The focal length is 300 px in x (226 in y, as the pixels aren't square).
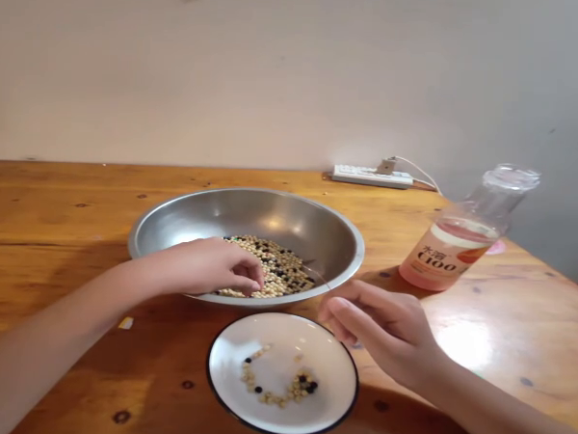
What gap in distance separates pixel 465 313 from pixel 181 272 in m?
0.337

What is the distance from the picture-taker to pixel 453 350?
0.320 metres

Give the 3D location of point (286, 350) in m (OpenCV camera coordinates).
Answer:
(-0.003, 0.162, 0.268)

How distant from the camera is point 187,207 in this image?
0.374 metres

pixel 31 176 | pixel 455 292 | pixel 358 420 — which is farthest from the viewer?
pixel 31 176

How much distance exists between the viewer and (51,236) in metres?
0.375

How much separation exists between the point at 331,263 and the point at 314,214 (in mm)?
84

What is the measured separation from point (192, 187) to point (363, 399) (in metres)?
0.514

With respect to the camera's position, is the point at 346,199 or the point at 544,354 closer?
the point at 544,354

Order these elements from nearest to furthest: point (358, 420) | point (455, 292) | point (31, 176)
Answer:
point (358, 420) < point (455, 292) < point (31, 176)

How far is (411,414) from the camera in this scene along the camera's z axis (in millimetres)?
246

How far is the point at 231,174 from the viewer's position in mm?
664

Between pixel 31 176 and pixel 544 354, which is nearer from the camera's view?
pixel 544 354

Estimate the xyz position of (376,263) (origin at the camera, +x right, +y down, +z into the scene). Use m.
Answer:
(0.118, 0.088, 0.439)

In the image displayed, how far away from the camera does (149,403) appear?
0.209 metres

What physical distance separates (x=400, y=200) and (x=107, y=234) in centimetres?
54.9

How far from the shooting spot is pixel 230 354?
0.787 ft

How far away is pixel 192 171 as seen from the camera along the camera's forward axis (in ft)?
2.125

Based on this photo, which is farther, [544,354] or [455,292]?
[455,292]

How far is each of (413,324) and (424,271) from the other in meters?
0.197

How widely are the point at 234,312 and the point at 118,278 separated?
5.49 inches

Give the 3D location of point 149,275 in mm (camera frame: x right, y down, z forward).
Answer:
(-100, 55, 201)

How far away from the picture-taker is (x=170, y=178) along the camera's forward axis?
23.93 inches
